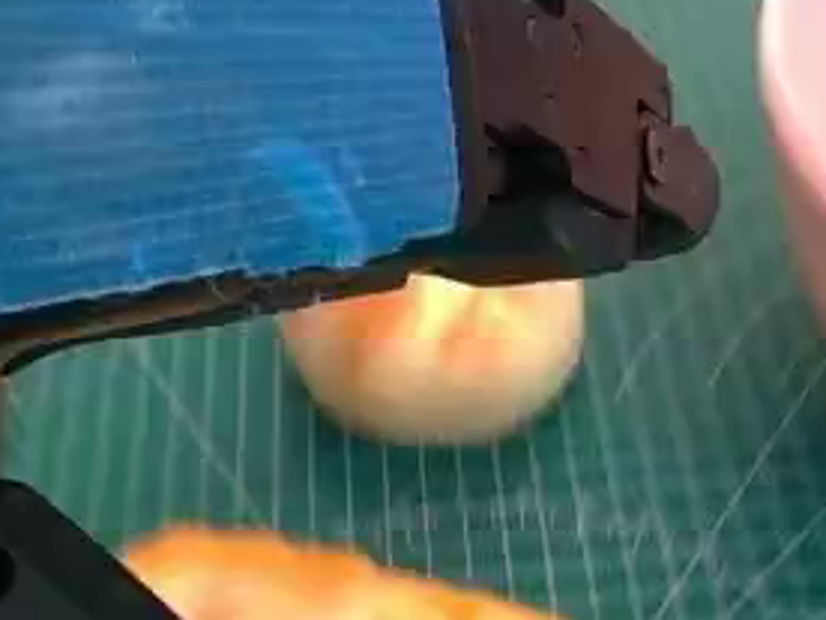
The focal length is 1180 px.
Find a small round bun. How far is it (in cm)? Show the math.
Position in the image: (435, 360)
Endpoints: (294, 360), (576, 360)
Span in the image = 576 - 294 = 282 px
True span ≈ 7.2 cm
Depth = focal length * true span / span in the image = 1180 * 7.2 / 282 = 30.1 cm
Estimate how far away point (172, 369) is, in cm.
33.8
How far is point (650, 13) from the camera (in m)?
0.412
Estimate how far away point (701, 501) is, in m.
0.298
